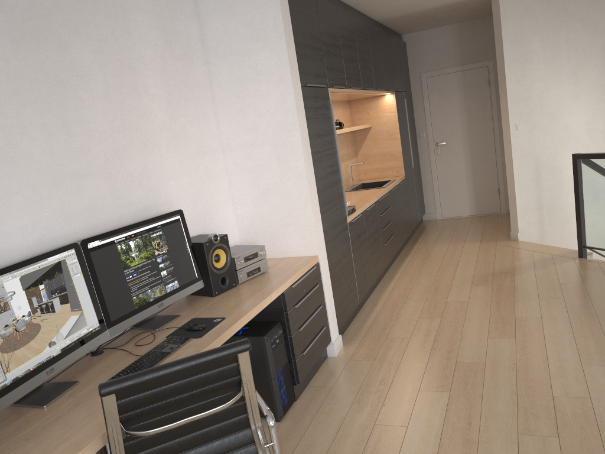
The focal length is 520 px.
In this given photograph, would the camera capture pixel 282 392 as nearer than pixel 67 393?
No

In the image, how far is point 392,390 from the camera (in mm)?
3156

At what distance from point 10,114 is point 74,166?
37 centimetres

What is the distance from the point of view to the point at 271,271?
339 centimetres

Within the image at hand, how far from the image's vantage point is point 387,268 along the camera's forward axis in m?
5.64

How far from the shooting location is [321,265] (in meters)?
3.65

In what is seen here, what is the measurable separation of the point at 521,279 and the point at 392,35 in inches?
148

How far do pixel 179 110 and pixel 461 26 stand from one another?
525 centimetres

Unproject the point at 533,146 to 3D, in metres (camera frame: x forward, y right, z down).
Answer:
(5.91, 2.61, -0.90)

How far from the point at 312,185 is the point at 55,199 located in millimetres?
1741

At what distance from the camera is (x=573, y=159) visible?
487 centimetres

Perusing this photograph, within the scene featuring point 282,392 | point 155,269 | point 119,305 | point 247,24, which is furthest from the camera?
point 247,24

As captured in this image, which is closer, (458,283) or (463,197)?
(458,283)

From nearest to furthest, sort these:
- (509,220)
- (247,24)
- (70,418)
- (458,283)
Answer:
(70,418) → (247,24) → (458,283) → (509,220)

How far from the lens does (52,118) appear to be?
2.35m

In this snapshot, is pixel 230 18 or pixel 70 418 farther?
pixel 230 18

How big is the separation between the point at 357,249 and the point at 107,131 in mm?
2439

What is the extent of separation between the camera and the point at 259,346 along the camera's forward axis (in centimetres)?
293

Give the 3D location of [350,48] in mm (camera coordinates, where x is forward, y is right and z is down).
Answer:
(4750, 431, -1615)

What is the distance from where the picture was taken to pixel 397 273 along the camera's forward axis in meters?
5.45

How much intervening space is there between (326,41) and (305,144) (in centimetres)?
110

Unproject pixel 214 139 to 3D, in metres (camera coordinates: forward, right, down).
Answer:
(3.62, -0.61, -0.60)

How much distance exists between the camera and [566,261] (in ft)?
16.4
